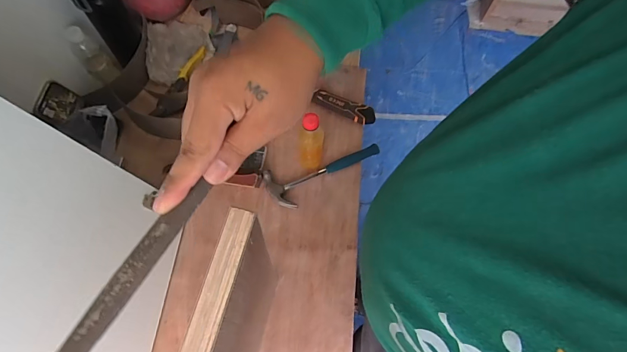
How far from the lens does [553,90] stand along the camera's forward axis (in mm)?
204

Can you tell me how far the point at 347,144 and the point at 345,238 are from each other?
0.216 meters

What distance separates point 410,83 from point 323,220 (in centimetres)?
110.3

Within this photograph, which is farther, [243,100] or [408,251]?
[408,251]

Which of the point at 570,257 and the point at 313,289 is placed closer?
the point at 570,257

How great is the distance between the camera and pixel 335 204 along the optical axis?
78.0 centimetres

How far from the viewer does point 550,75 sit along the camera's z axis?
21.0cm

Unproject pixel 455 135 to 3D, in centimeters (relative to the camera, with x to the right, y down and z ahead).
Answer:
(11.1, -3.2, 28.4)

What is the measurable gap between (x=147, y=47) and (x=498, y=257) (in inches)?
35.06

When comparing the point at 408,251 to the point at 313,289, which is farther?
the point at 313,289

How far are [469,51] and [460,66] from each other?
0.077 m

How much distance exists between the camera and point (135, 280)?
221 mm

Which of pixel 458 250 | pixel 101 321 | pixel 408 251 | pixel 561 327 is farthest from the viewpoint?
pixel 408 251

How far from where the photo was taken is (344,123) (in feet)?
2.705

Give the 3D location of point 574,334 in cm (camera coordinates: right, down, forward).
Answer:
(12.7, 7.7, 17.7)

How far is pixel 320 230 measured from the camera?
2.431 feet

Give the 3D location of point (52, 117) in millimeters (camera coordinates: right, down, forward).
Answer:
(-506, -113, 702)

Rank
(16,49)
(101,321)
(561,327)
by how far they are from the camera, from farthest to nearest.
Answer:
1. (16,49)
2. (101,321)
3. (561,327)

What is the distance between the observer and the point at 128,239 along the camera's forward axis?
1.989ft

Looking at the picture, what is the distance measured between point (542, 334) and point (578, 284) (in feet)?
0.117

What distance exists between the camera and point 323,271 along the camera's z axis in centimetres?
71.3

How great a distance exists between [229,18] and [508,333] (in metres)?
0.940

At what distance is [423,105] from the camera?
1.552m
